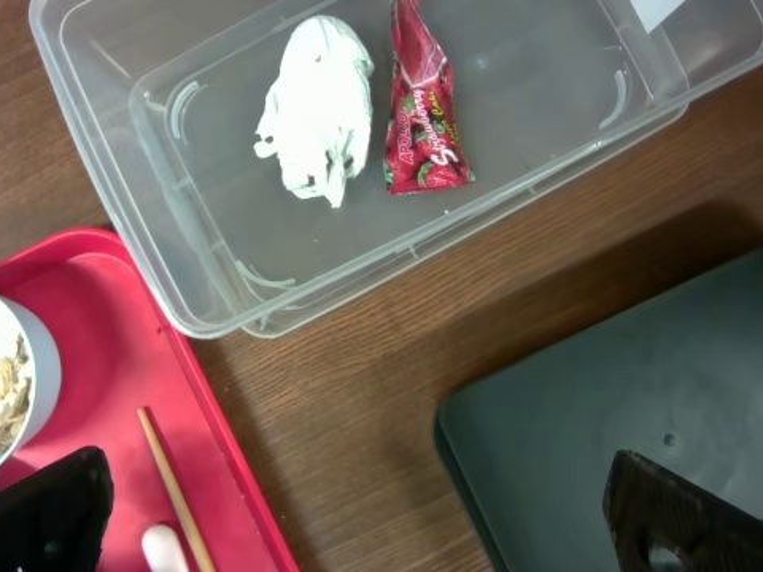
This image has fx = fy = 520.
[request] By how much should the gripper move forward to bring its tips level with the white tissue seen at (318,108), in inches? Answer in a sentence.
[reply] Along the gripper's pointing direction, the white tissue seen at (318,108) lies ahead of the fingertips by 9.7 in.
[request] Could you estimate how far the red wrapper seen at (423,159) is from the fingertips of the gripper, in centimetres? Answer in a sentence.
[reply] Right now, the red wrapper seen at (423,159) is 24.6 cm from the gripper tips.
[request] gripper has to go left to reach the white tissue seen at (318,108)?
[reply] yes
